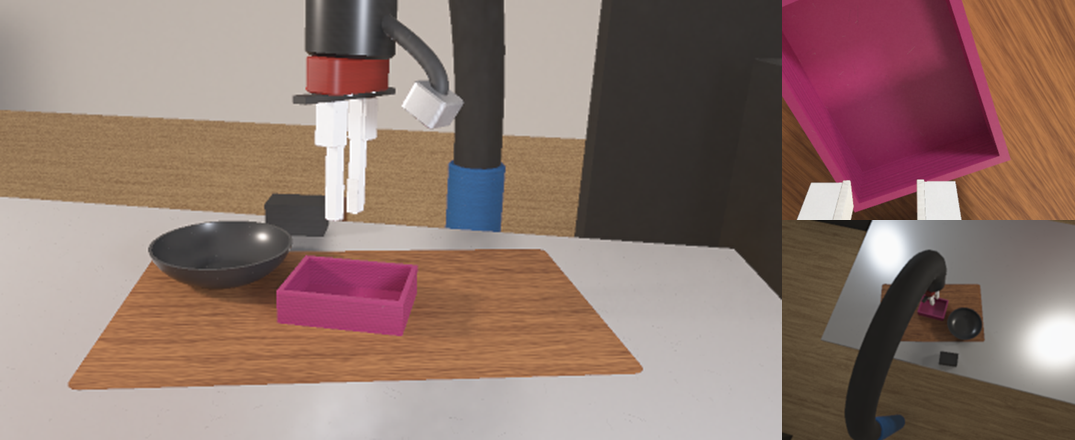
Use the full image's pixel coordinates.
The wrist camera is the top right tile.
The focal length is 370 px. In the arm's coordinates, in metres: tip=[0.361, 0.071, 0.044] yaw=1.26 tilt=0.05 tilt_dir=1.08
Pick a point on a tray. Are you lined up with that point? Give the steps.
Tray: at (880, 71)
Where the gripper would land: (887, 86)
Gap right in the picture ≈ -0.004 m
Gap up in the picture ≈ 0.008 m
Picture right, in the arm's axes = (cos(yaw), sin(yaw)) = (cos(1.26), sin(1.26)) = (0.306, 0.952)
Picture up, in the arm's axes = (-sin(yaw), cos(yaw)) = (-0.952, 0.306)
Move = gap right × picture right + gap up × picture up = -0.004 × (0.306, 0.952) + 0.008 × (-0.952, 0.306) = (-0.009, -0.001) m
New position = tip + move = (0.361, 0.071) + (-0.009, -0.001) = (0.352, 0.070) m
Distance to move = √((-0.009)² + (-0.001)²) = 0.009 m
Lined up (within 0.02 m)? 0.009 < 0.02, so yes
